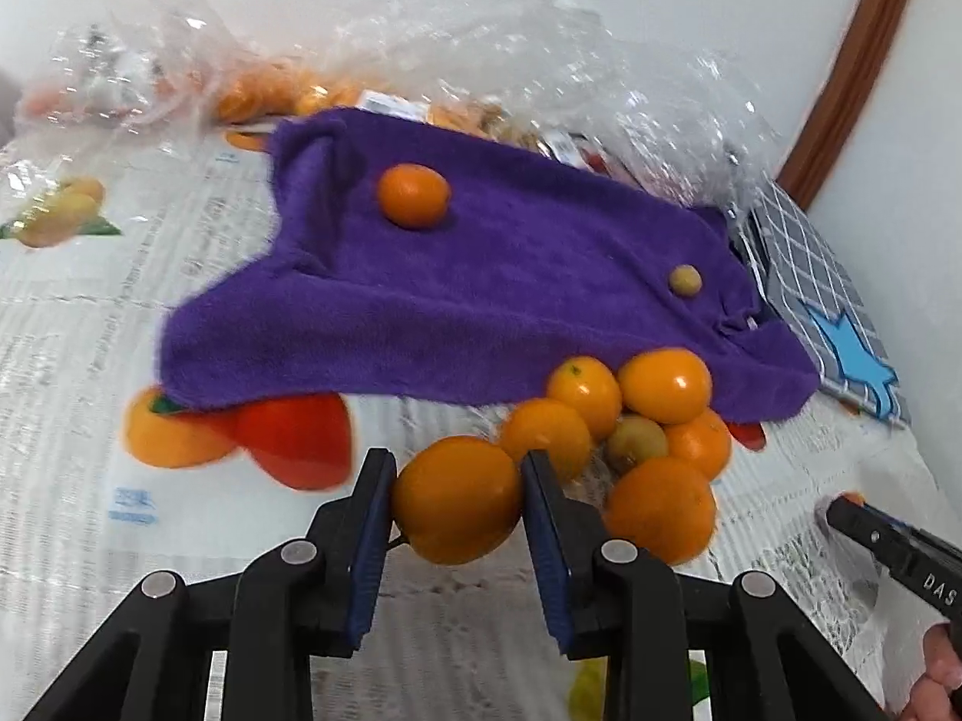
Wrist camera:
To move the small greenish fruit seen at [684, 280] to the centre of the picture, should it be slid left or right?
left
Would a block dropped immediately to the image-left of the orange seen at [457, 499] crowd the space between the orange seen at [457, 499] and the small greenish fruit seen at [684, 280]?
no
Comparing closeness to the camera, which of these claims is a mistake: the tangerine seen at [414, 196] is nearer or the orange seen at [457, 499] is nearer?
the tangerine is nearer
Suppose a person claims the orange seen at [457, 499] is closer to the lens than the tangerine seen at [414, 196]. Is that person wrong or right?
right
